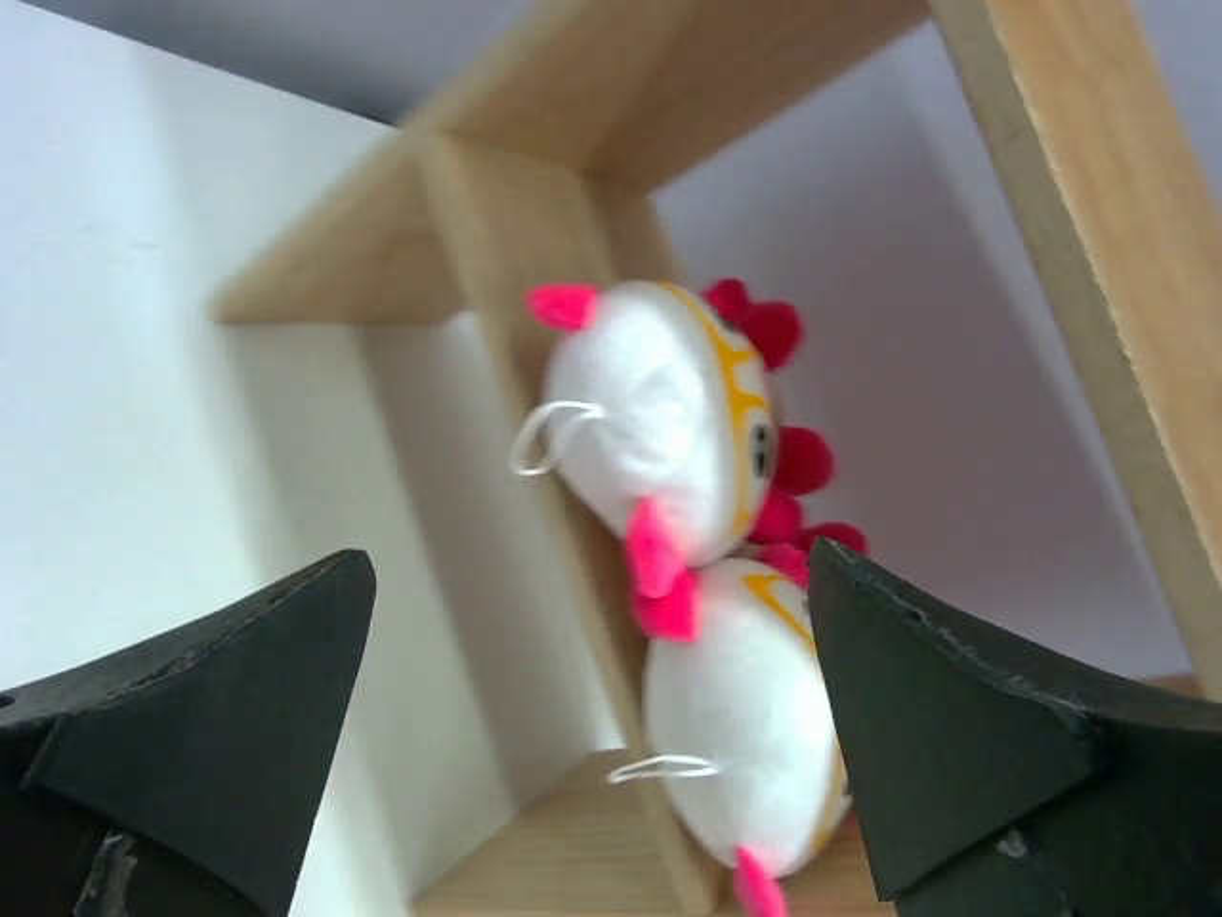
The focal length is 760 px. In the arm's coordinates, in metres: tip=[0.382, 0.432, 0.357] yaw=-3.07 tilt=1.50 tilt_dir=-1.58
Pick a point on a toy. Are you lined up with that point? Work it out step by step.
Toy: at (669, 440)
Spot straight below the gripper: (27, 781)
Error right in the image: about 0.094 m
Error up in the image: about 0.103 m
Image right, in the arm's axes = (cos(yaw), sin(yaw)) = (cos(-3.07), sin(-3.07)) = (-0.997, -0.072)
Image up, in the arm's axes = (-sin(yaw), cos(yaw)) = (0.072, -0.997)
Move = error right * image right + error up * image up = 0.094 * (-0.997, -0.072) + 0.103 * (0.072, -0.997) = (-0.086, -0.109) m
Target = tip + move = (0.382, 0.432) + (-0.086, -0.109) = (0.296, 0.323) m
Distance to move = sqrt((-0.086)^2 + (-0.109)^2) = 0.139 m
Lined up (within 0.02 m)? 0.139 >= 0.02, so no
